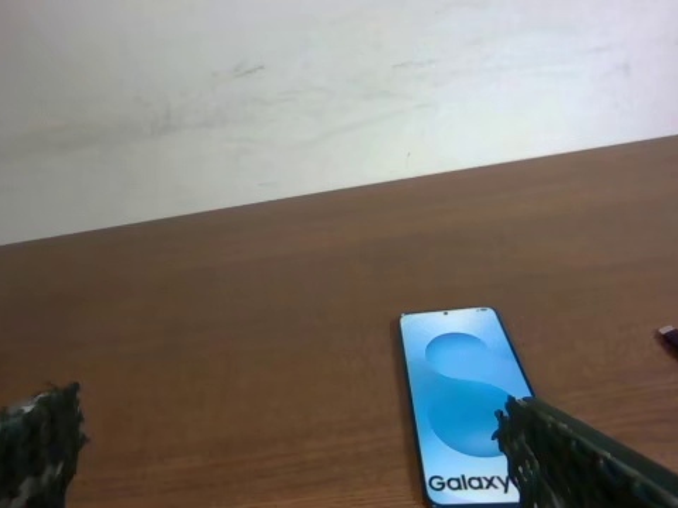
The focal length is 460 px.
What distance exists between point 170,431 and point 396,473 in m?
0.156

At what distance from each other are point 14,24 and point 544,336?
2.066 feet

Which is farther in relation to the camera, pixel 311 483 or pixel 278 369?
pixel 278 369

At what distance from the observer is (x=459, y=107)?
1.934 ft

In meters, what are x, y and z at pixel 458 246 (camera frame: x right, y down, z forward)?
(0.118, -0.008, 0.470)

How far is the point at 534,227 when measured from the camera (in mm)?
481

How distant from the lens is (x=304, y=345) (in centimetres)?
36.9

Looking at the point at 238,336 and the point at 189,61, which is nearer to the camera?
the point at 238,336

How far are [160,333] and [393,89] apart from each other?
394 mm

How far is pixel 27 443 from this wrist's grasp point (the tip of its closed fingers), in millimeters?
49

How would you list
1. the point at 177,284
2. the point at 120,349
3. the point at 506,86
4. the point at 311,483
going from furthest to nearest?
the point at 506,86 → the point at 177,284 → the point at 120,349 → the point at 311,483

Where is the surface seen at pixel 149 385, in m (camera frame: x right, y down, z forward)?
(-0.150, 0.104, 0.349)

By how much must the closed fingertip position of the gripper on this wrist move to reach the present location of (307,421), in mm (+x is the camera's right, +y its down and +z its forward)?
(-13, 78, 210)

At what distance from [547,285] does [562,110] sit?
1.028ft

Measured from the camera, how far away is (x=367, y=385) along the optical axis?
1.067 ft

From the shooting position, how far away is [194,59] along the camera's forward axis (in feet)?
1.738

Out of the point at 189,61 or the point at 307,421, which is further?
the point at 189,61

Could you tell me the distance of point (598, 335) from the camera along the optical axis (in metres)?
0.344

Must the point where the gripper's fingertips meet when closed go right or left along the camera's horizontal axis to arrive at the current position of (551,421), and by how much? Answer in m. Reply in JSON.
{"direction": "right", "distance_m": 0.047}

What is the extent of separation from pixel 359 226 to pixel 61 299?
0.341 meters

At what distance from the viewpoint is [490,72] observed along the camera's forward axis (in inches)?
22.47

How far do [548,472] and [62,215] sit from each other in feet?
2.244

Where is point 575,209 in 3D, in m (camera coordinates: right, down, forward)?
(0.247, -0.047, 0.501)

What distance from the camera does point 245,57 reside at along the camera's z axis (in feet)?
1.751

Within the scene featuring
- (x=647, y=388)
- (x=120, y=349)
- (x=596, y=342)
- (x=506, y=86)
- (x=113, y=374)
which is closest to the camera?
(x=647, y=388)

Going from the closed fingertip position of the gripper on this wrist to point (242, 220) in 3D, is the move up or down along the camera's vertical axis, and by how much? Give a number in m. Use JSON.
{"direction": "up", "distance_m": 0.077}

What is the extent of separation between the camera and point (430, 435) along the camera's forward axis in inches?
11.08
